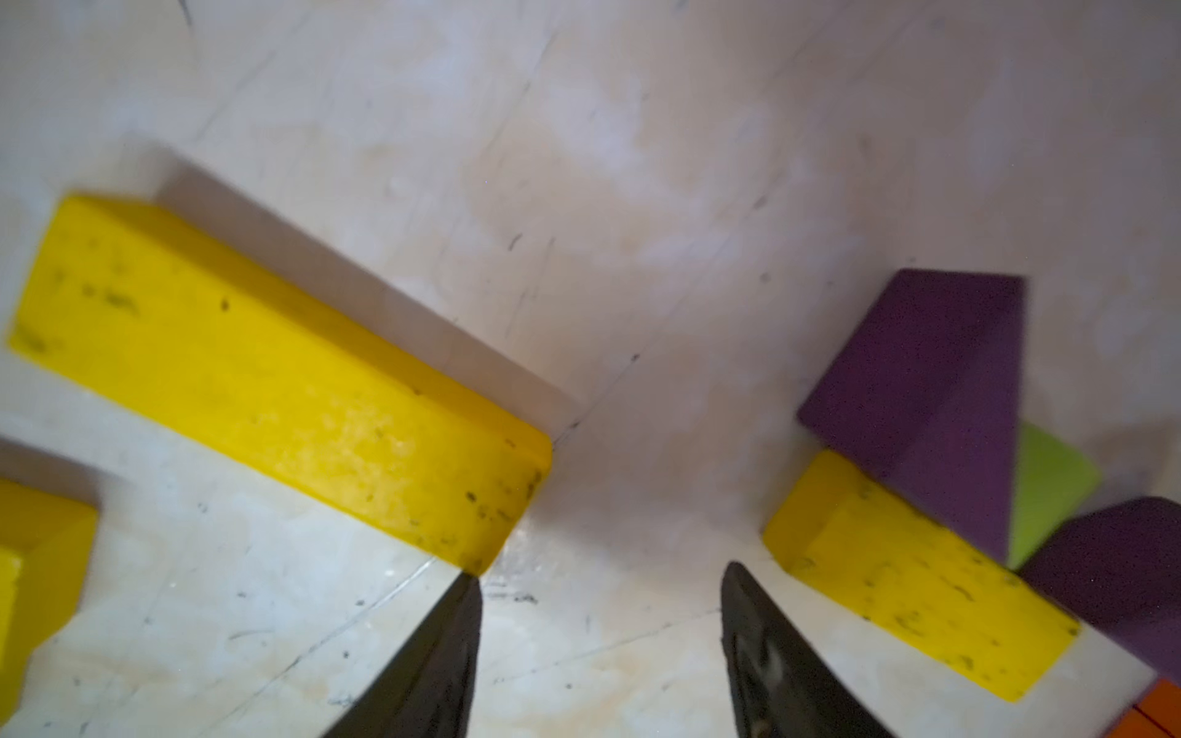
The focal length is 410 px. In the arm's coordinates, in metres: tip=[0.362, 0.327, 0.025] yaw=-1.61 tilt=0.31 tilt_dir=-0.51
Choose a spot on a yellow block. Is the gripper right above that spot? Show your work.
Yellow block: at (149, 313)
Spot straight below the gripper: (584, 560)
Error right in the picture ≈ -0.078 m
Error up in the picture ≈ 0.062 m
Picture right, in the arm's axes = (cos(yaw), sin(yaw)) = (cos(-1.61), sin(-1.61)) = (-0.039, -0.999)
Picture up, in the arm's axes = (-sin(yaw), cos(yaw)) = (0.999, -0.039)
Move = error right × picture right + error up × picture up = -0.078 × (-0.039, -0.999) + 0.062 × (0.999, -0.039) = (0.065, 0.076) m
Target = tip + move = (0.362, 0.327) + (0.065, 0.076) = (0.427, 0.403) m
Distance to move = √(0.065² + 0.076²) = 0.100 m
Lined up (within 0.02 m)? 0.100 ≥ 0.02, so no
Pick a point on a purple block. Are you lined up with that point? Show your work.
Purple block: at (912, 401)
Spot straight below the gripper: (584, 560)
Error right in the picture ≈ 0.063 m
Error up in the picture ≈ 0.046 m
Picture right, in the arm's axes = (cos(yaw), sin(yaw)) = (cos(-1.61), sin(-1.61)) = (-0.039, -0.999)
Picture up, in the arm's axes = (-sin(yaw), cos(yaw)) = (0.999, -0.039)
Move = error right × picture right + error up × picture up = 0.063 × (-0.039, -0.999) + 0.046 × (0.999, -0.039) = (0.043, -0.065) m
Target = tip + move = (0.362, 0.327) + (0.043, -0.065) = (0.405, 0.262) m
Distance to move = √(0.043² + (-0.065)²) = 0.078 m
Lined up (within 0.02 m)? 0.078 ≥ 0.02, so no
